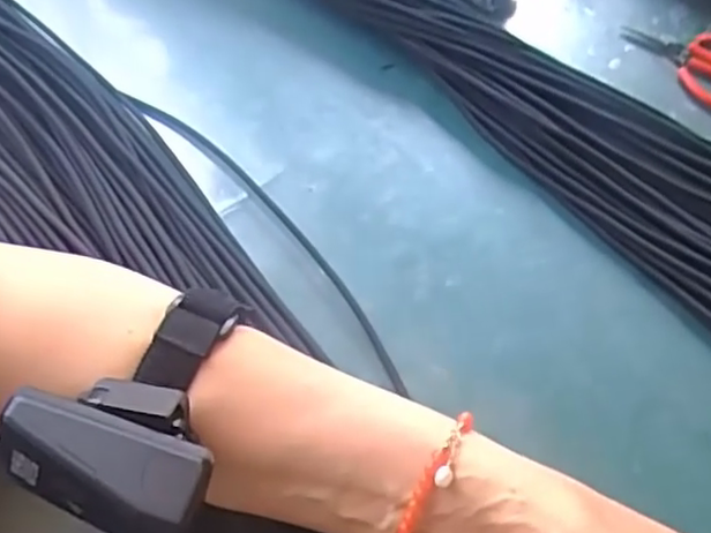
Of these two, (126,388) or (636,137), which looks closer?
(126,388)

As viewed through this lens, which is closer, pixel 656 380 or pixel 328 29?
pixel 656 380

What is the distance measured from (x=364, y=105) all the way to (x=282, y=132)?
0.179 feet

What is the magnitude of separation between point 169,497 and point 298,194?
21.4cm

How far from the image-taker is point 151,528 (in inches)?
9.50

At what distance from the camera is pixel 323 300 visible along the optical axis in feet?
1.265

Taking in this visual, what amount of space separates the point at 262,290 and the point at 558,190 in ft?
0.591

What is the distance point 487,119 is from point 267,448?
0.264 metres

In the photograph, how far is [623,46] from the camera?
0.514 metres

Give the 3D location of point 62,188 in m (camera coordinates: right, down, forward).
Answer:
(-0.160, -0.043, 0.413)

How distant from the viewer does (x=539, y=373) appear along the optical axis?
36.9 centimetres

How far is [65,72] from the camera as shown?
0.441 m

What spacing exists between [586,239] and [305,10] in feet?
0.844

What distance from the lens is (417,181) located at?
434 mm

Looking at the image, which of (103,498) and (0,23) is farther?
(0,23)

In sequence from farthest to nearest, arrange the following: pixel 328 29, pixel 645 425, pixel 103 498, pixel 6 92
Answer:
pixel 328 29 → pixel 6 92 → pixel 645 425 → pixel 103 498

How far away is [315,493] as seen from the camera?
280 millimetres

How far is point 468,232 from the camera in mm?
415

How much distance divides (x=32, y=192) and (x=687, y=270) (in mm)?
359

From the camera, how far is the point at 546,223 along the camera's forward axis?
422 millimetres

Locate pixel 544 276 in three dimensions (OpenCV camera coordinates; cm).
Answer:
(10.2, 0.5, 40.1)

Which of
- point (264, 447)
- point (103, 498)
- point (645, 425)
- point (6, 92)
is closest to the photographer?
point (103, 498)

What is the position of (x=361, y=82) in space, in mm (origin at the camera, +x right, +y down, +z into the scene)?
(4, -120, 480)
